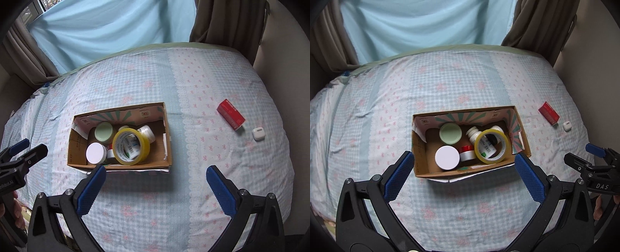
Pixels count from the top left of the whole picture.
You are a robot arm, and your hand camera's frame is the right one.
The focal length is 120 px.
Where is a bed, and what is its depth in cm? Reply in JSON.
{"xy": [368, 116], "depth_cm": 40.6}
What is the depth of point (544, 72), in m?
0.592
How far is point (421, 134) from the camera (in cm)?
34.7
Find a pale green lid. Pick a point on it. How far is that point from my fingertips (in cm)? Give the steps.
Where the fingertips would meet: pixel (465, 149), depth ≈ 13.1 cm
Pale green lid: pixel (450, 133), depth ≈ 36.3 cm
Forward = object depth − fingertip depth = 36.3 − 13.1 = 23.2 cm
Right of the fingertips ≈ -4.5 cm
Down from the fingertips ≈ 1.1 cm
Total distance = √(forward² + right² + down²) = √(23.2² + (-4.5)² + 1.1²) = 23.7 cm
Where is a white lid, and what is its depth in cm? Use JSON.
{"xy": [447, 157], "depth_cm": 31.6}
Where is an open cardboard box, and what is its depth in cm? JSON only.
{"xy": [421, 161], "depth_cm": 31.0}
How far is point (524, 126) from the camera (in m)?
0.438
